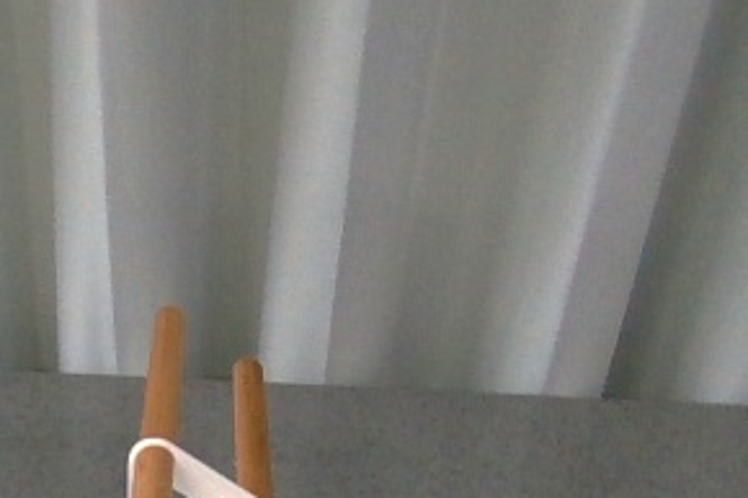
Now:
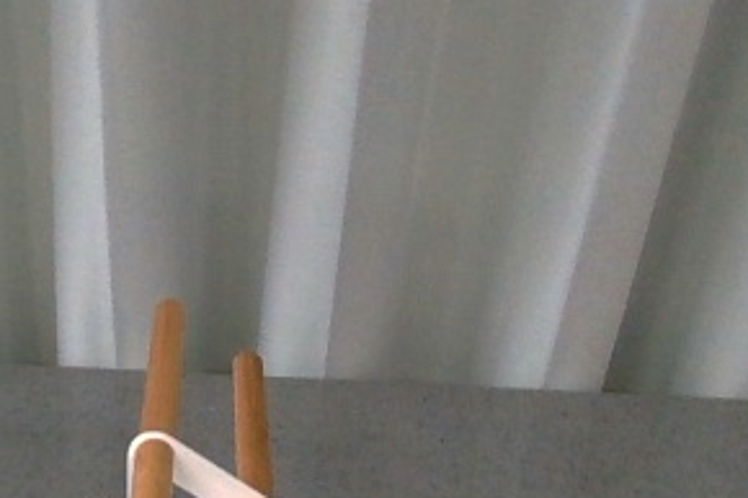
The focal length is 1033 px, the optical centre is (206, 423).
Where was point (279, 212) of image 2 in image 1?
[279, 219]
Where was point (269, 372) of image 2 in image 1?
[269, 378]
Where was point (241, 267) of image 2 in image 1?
[241, 273]
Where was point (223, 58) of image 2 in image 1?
[223, 65]
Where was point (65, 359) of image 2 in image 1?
[66, 366]
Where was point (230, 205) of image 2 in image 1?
[231, 211]
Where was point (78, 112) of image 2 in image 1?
[79, 119]
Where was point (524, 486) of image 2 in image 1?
[524, 491]
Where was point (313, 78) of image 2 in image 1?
[312, 86]
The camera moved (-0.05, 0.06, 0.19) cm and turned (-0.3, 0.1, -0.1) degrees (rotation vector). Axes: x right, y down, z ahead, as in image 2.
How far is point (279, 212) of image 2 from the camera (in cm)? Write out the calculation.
Match in image 1: (279, 219)
Lens distortion: small
Corrected for the turn = (279, 219) rotated by (0.3, -0.1, 0.1) degrees = (278, 214)
Shift in y = 214 - 212 = 2 px, too small to triangulate
Depth ≈ 67.6 cm
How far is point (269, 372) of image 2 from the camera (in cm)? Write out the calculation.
Match in image 1: (269, 378)
Lens distortion: small
Corrected for the turn = (269, 378) rotated by (0.3, -0.1, 0.1) degrees = (267, 373)
Shift in x = 267 - 269 = -2 px, too small to triangulate
Depth ≈ 74.6 cm
